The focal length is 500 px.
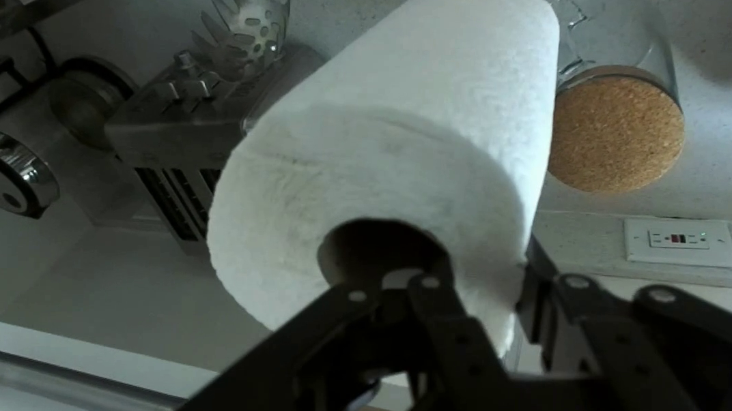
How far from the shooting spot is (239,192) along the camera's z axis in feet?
0.49

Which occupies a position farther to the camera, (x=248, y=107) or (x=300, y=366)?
(x=248, y=107)

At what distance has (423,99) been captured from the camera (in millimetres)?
134

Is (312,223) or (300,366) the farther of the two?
(312,223)

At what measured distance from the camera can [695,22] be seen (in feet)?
1.69

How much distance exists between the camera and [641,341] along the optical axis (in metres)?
0.10

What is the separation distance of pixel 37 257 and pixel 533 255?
3.356ft

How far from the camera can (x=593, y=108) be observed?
0.40 m

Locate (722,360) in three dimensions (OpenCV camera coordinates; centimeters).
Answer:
(7.5, 3.3, 10.3)

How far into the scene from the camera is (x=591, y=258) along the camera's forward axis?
26.42 inches

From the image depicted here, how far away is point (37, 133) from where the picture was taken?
77.6cm

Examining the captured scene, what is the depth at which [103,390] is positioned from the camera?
241mm

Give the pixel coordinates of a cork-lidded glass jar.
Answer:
(616, 133)

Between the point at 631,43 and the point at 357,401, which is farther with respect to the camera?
the point at 631,43

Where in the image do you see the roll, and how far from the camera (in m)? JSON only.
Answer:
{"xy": [379, 160], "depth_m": 0.136}

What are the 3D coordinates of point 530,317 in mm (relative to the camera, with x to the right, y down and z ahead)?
(49, 34, 147)

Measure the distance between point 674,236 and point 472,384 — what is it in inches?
27.37

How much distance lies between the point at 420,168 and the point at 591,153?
1.108 ft

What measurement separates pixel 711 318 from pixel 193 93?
0.62 metres
